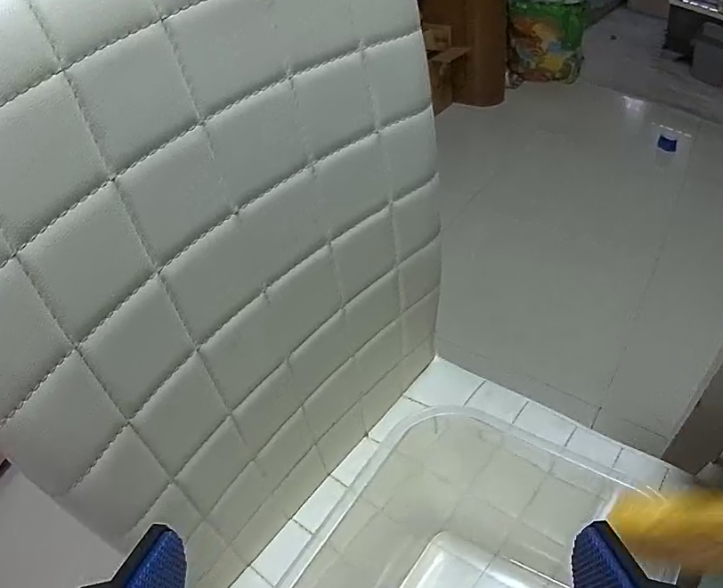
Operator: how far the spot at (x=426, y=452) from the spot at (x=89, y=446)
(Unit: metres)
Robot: 0.248 meters
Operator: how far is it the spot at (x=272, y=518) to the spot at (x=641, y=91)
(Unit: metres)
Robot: 2.602 meters
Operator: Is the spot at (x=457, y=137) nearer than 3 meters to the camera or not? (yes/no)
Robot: yes
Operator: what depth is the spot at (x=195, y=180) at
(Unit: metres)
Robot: 0.297 meters
